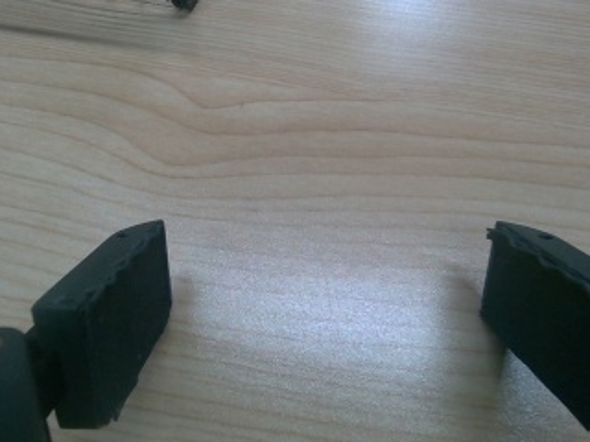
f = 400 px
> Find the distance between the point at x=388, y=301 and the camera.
It's roughly 0.104 metres from the lens.
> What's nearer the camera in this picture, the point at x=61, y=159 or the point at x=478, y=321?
I'd say the point at x=478, y=321.
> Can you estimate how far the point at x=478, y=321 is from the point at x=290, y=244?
0.052 metres or so.
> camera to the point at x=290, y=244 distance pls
I'd estimate 0.112 metres.
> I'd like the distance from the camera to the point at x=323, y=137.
About 0.130 metres.
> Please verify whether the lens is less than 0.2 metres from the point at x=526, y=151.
yes
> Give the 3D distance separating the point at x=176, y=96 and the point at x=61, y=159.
It comes to 0.042 metres.
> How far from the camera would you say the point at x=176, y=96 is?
About 0.138 metres.
